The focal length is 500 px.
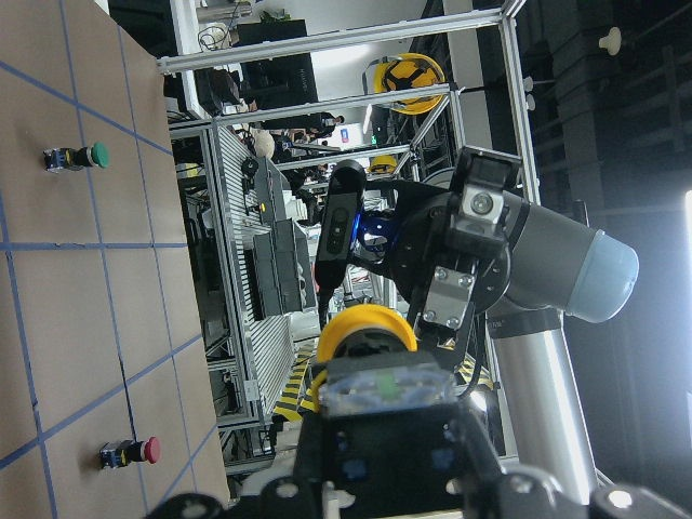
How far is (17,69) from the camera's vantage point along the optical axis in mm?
687

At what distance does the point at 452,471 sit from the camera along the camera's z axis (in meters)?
0.130

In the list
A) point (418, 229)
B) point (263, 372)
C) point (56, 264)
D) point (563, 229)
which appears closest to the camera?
point (418, 229)

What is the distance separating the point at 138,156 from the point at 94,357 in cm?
48.7

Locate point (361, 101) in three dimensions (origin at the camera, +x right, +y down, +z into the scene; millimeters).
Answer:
(46, -583, 1822)

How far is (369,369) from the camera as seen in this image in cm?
15.0

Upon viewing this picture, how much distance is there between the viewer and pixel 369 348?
0.573 ft

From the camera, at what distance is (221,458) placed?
1352 mm

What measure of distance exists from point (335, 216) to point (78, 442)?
0.606 meters

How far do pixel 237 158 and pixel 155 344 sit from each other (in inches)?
51.94

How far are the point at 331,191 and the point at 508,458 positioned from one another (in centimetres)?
35.9

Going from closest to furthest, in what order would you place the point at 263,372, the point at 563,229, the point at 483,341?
the point at 563,229
the point at 483,341
the point at 263,372

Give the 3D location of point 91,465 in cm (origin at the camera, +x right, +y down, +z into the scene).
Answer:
(-37.4, 29.6, 72.6)

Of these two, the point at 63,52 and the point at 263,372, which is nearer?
the point at 63,52

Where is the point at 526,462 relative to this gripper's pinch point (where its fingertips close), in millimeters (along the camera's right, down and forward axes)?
(154, 131, 311)

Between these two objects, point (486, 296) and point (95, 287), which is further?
point (95, 287)

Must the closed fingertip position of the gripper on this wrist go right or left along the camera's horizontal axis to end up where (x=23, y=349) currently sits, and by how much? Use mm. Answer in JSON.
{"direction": "left", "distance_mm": 413}

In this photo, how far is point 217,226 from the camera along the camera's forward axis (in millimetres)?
1880

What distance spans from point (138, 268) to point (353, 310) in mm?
903

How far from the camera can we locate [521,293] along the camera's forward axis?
0.405 metres

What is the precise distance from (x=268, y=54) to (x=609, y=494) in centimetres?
132.2

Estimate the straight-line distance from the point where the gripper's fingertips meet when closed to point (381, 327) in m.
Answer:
0.044

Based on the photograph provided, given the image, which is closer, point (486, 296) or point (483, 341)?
point (486, 296)

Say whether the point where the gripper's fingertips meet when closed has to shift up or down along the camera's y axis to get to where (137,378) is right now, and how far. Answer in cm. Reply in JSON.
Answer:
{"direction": "down", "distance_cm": 15.8}

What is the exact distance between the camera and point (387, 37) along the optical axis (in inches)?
49.42

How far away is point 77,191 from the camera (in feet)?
2.635

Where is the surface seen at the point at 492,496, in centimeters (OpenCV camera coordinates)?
(3.1, 5.2, 11.0)
